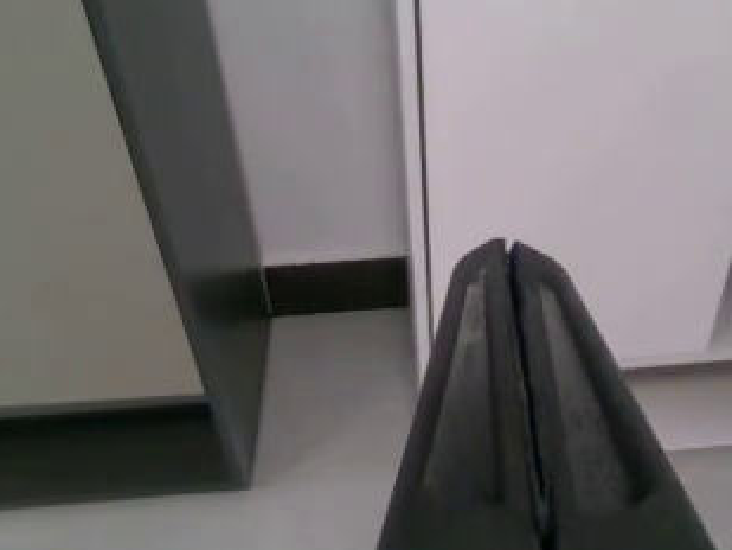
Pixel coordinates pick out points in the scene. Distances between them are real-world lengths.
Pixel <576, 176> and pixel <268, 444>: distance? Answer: 13.3 inches
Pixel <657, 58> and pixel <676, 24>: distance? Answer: 0.7 inches
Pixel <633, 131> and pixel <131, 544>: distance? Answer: 17.2 inches
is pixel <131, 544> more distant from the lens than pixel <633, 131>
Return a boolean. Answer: true
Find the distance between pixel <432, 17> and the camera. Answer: 14.1 inches
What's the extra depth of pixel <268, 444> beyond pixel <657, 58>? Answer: 9.8 inches
